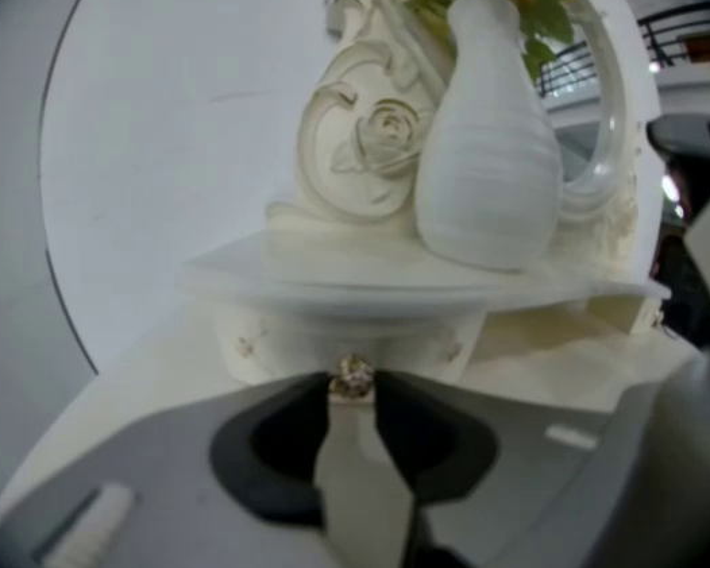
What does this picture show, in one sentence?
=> A gripper points toward the ornate knob of a cream drawer, beneath a shelf that holds a white vase and a carved rose decoration.
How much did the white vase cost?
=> The photo can't tell us that.
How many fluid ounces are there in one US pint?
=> One US pint contains 16 US fluid ounces.
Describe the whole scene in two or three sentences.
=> A dark-tipped gripper reaches toward a small metallic knob on a cream-coloured piece of furniture. Above it, a shelf holds a white vase with green leaves next to a scrolled carving of a rose. A pale wall is on the left, and a dark railing can be seen at the upper right.
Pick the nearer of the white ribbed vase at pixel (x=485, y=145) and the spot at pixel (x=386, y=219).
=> The white ribbed vase at pixel (x=485, y=145)
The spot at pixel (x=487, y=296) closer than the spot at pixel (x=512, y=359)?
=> Yes
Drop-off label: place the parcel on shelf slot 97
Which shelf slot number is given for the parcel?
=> The parcel goes in shelf slot 97.
